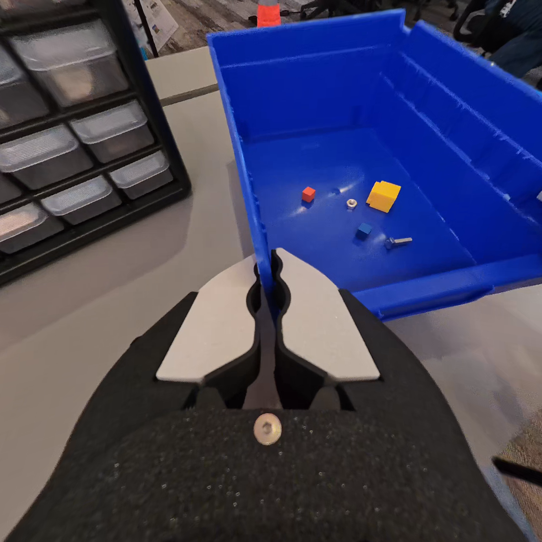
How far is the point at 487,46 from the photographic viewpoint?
124.6 centimetres

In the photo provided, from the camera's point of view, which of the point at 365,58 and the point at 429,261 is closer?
the point at 429,261

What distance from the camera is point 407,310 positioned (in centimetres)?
14.0

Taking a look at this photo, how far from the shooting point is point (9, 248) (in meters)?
0.215

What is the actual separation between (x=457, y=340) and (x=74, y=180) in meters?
0.375

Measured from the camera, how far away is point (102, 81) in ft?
0.565

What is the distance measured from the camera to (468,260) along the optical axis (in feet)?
0.675

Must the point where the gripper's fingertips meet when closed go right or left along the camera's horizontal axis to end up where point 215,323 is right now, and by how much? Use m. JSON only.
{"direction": "left", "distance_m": 0.018}

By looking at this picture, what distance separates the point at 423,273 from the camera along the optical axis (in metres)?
0.202

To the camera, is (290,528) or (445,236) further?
(445,236)

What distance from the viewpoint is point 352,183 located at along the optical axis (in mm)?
257

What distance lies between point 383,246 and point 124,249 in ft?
0.888

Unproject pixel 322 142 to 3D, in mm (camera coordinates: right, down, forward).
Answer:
(66, -165, 292)

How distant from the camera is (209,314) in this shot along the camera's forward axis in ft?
0.274

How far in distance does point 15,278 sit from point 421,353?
15.70 inches

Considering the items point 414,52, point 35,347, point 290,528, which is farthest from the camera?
point 414,52

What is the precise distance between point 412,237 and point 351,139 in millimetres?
161

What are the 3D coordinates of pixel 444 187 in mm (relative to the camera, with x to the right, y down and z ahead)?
(168, -81, 220)

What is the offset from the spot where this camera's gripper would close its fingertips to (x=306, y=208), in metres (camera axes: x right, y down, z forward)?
(0.040, -0.057, 0.099)

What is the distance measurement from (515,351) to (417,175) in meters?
0.190

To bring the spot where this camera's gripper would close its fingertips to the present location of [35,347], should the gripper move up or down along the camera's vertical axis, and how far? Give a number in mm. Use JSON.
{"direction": "down", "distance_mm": 77}

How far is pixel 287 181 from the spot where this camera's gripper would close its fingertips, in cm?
15.3

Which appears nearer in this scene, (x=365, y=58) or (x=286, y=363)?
(x=286, y=363)

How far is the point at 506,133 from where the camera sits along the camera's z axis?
0.169m

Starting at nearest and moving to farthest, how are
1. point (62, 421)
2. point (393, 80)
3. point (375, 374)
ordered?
point (375, 374) → point (62, 421) → point (393, 80)

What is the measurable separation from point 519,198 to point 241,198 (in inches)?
9.96

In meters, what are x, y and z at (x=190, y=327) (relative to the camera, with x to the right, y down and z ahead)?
(-0.028, 0.019, 0.078)
